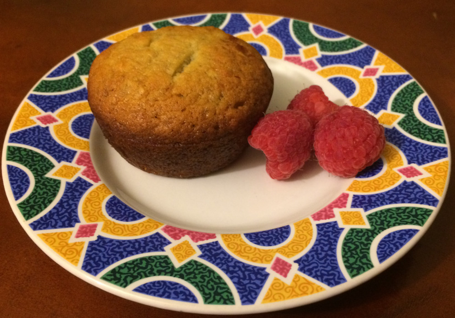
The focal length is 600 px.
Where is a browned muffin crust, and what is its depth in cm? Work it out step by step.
Location: (179, 98)
Opposite edges: (89, 102), (272, 91)
Apparent span = √((272 − 89)² + (102 − 91)²) = 183 px
True span ≈ 7.0 cm
Depth = focal length × true span / apparent span = 600 × 7.0 / 183 = 23.0 cm
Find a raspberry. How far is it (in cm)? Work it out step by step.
Location: (348, 141)
Opposite edges: (319, 162), (376, 121)
Apparent span = √((376 − 319)² + (162 − 121)²) = 70 px
True span ≈ 2.6 cm
Depth = focal length × true span / apparent span = 600 × 2.6 / 70 = 22.3 cm
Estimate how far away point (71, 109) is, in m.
0.264
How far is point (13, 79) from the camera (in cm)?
30.8
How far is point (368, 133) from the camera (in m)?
0.223
